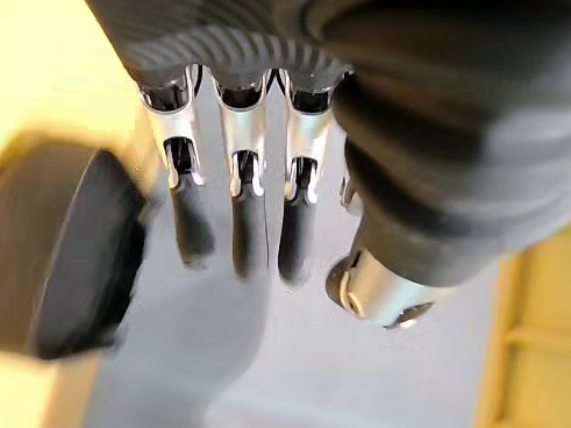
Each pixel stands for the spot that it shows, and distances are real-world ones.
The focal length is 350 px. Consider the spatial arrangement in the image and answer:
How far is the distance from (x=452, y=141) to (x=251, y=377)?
2.070 ft

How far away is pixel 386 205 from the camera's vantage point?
0.069 meters

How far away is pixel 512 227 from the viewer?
2.57 inches

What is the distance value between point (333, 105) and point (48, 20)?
0.635 ft

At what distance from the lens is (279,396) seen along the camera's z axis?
2.003 feet

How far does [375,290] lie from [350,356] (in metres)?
0.612

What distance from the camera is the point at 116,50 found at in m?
0.084

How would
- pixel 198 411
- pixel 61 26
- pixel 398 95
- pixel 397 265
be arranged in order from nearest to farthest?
pixel 398 95 → pixel 397 265 → pixel 61 26 → pixel 198 411

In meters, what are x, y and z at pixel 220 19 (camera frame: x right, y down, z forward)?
(-0.013, -0.037, 0.070)

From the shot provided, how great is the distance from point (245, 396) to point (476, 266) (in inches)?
24.24

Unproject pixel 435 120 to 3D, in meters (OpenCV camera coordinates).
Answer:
(0.023, -0.014, 0.055)

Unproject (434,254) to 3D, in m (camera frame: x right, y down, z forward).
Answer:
(0.030, 0.008, 0.072)

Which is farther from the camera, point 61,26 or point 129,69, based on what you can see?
point 61,26

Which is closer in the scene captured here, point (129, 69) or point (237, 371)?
point (129, 69)

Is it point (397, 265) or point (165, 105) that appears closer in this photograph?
point (397, 265)

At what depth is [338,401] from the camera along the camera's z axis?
0.632 metres

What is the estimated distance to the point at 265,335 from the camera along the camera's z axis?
0.616 meters

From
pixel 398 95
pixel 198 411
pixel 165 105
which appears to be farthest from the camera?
pixel 198 411

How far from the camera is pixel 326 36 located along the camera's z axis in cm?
6.4

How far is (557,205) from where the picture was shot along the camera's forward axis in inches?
2.67

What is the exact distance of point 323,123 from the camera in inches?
4.98

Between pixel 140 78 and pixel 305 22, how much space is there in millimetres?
52
